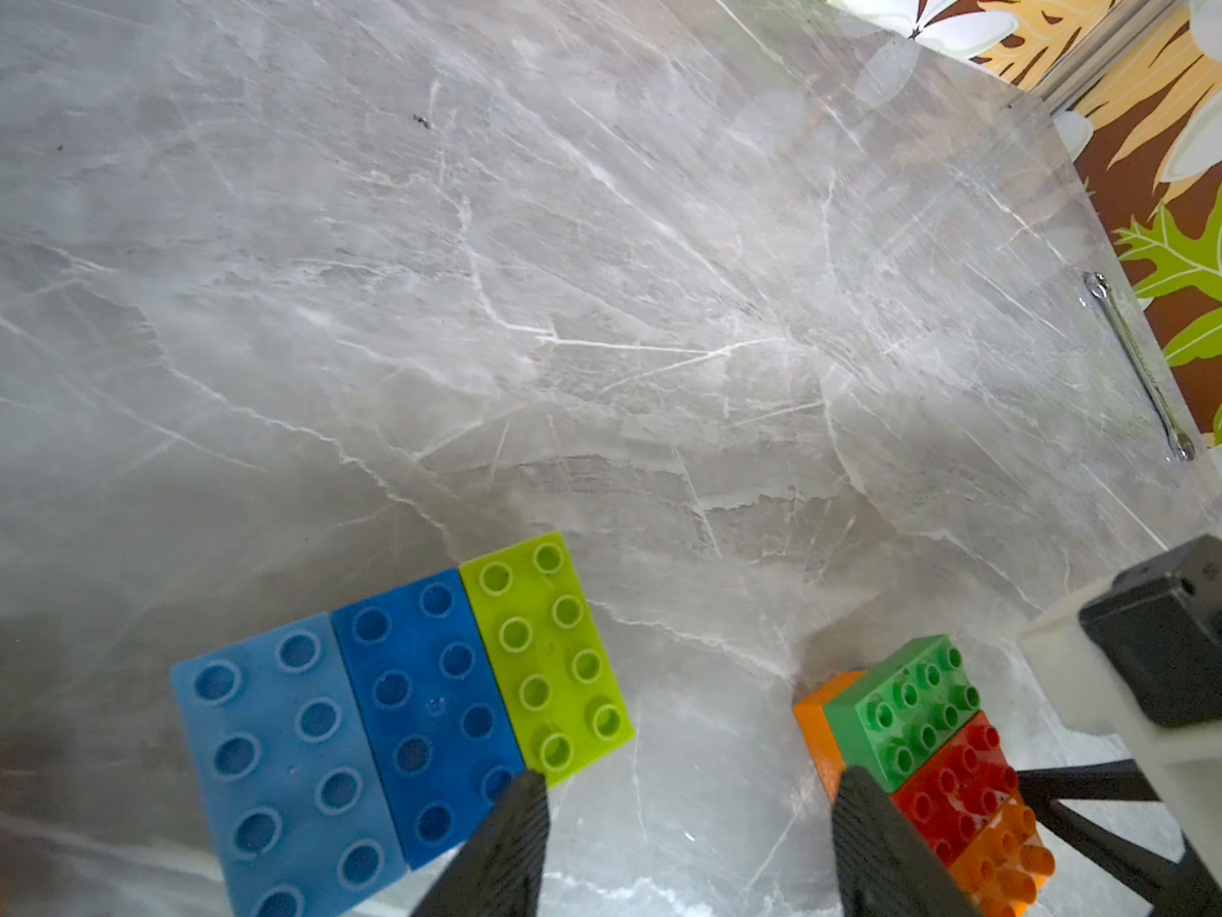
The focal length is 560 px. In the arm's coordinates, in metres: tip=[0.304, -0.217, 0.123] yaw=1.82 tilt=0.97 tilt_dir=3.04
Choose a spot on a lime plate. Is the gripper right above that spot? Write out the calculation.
Lime plate: at (548, 649)
Where the gripper would land: (574, 783)
Gap right in the image ~ -0.010 m
Gap up in the image ~ 0.034 m
Image right, in the arm's axes = (cos(yaw), sin(yaw)) = (cos(1.82), sin(1.82)) = (-0.247, 0.969)
Image up, in the arm's axes = (-sin(yaw), cos(yaw)) = (-0.969, -0.247)
Move = gap right * image right + gap up * image up = -0.010 * (-0.247, 0.969) + 0.034 * (-0.969, -0.247) = (-0.030, -0.018) m
Goal = tip + move = (0.304, -0.217) + (-0.030, -0.018) = (0.274, -0.235) m
Distance to move = sqrt((-0.030)**2 + (-0.018)**2) = 0.035 m
Lined up (within 0.02 m)? 0.035 >= 0.02, so no
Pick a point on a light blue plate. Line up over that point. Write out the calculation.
Light blue plate: at (287, 770)
Where the gripper would land: (574, 783)
Gap right in the image ~ -0.067 m
Gap up in the image ~ 0.005 m
Image right, in the arm's axes = (cos(yaw), sin(yaw)) = (cos(1.82), sin(1.82)) = (-0.247, 0.969)
Image up, in the arm's axes = (-sin(yaw), cos(yaw)) = (-0.969, -0.247)
Move = gap right * image right + gap up * image up = -0.067 * (-0.247, 0.969) + 0.005 * (-0.969, -0.247) = (0.012, -0.066) m
Goal = tip + move = (0.304, -0.217) + (0.012, -0.066) = (0.316, -0.283) m
Distance to move = sqrt(0.012**2 + (-0.066)**2) = 0.067 m
Lined up already (within 0.02 m)? 0.067 >= 0.02, so no
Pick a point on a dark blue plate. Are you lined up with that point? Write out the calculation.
Dark blue plate: at (427, 718)
Where the gripper would land: (574, 783)
Gap right in the image ~ -0.039 m
Gap up in the image ~ 0.015 m
Image right, in the arm's axes = (cos(yaw), sin(yaw)) = (cos(1.82), sin(1.82)) = (-0.247, 0.969)
Image up, in the arm's axes = (-sin(yaw), cos(yaw)) = (-0.969, -0.247)
Move = gap right * image right + gap up * image up = -0.039 * (-0.247, 0.969) + 0.015 * (-0.969, -0.247) = (-0.005, -0.041) m
Goal = tip + move = (0.304, -0.217) + (-0.005, -0.041) = (0.299, -0.258) m
Distance to move = sqrt((-0.005)**2 + (-0.041)**2) = 0.041 m
Lined up (within 0.02 m)? 0.041 >= 0.02, so no
